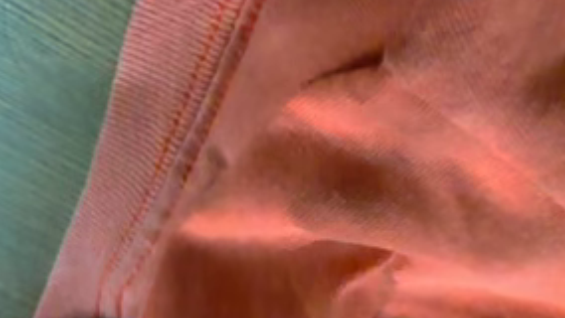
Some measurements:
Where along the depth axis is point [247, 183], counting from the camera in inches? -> 5.7 in.
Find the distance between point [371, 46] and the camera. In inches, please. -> 5.0 in.
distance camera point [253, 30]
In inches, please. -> 5.2 in.
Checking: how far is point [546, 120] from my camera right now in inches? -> 4.9 in.
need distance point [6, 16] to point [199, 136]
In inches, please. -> 1.7 in.
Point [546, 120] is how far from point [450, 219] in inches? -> 1.2 in.
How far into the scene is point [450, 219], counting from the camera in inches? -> 5.4 in.
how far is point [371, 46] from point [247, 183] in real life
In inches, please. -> 1.6 in.
